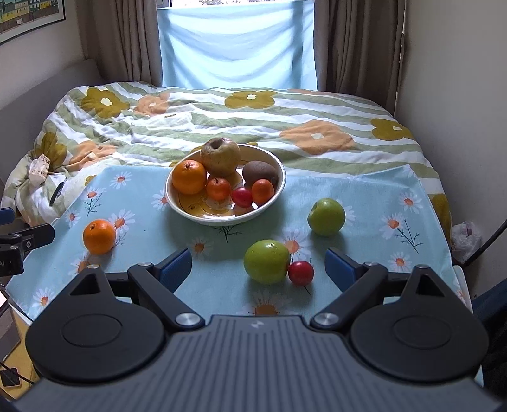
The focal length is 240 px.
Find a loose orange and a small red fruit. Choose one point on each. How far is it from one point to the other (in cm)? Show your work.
Loose orange: pixel (99, 236), depth ≈ 28.8 cm
Small red fruit: pixel (301, 273), depth ≈ 26.0 cm
Gap across the image ≈ 28.4 cm
Depth gap = 28.8 - 26.0 = 2.8 cm
Straight-line distance = √(gap across the image² + depth gap²) = √(28.4² + 2.8²) = 28.5 cm
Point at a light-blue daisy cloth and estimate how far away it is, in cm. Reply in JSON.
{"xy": [380, 203], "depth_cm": 36.8}
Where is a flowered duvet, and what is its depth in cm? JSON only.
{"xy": [285, 114], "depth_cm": 102.6}
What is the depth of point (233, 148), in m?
0.388
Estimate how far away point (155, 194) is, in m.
0.405
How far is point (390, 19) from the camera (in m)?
0.921
